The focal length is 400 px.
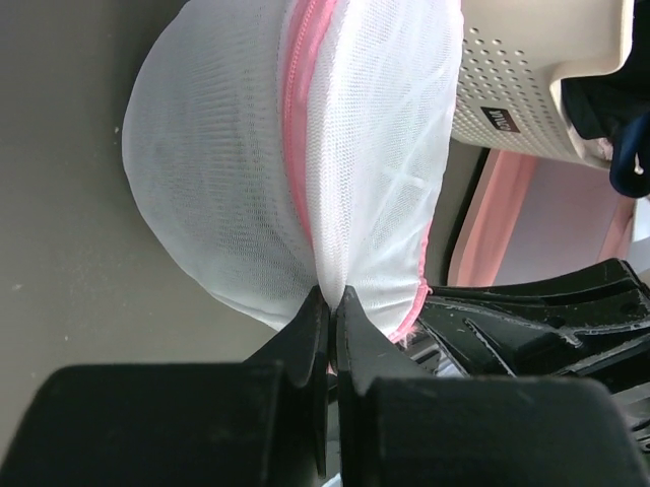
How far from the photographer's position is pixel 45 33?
0.580 feet

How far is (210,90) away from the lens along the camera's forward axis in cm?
15.1

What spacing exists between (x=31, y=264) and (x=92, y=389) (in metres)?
0.21

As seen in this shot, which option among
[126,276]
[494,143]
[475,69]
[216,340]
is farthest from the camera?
[494,143]

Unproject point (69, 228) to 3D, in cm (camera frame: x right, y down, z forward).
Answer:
(-13.6, -0.8, 20.6)

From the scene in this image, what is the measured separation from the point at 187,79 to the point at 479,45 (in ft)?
0.56

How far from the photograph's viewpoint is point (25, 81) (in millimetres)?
176

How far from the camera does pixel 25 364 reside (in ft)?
0.68

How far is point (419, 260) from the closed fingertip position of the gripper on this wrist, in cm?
8.1

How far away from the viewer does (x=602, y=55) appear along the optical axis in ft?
0.62

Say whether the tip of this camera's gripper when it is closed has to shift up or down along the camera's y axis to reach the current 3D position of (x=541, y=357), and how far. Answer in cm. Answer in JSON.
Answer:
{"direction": "down", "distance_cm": 4.5}

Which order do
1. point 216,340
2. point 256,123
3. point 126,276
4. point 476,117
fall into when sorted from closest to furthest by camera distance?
point 256,123 → point 126,276 → point 216,340 → point 476,117

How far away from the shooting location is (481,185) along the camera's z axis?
0.56m

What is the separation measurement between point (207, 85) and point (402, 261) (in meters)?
0.12

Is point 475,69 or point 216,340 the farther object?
point 216,340

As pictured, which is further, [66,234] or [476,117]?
[476,117]

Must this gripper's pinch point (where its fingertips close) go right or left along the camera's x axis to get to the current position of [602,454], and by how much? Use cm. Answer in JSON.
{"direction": "right", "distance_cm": 1.9}

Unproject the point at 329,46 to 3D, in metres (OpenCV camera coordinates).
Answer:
(0.000, -0.054, 0.107)

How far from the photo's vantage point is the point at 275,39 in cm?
12.0

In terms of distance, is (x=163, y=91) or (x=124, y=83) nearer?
(x=163, y=91)

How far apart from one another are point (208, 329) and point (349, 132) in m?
0.22

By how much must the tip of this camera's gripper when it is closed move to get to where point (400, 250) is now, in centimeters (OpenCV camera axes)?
(3.3, -1.6, 4.4)

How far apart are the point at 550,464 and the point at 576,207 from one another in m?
0.68

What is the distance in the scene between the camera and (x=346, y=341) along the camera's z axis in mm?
91

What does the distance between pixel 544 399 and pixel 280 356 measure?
0.192 feet

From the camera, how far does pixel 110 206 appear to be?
21.7 cm

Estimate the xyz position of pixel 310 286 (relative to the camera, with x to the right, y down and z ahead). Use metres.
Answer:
(-0.007, 0.014, 0.132)
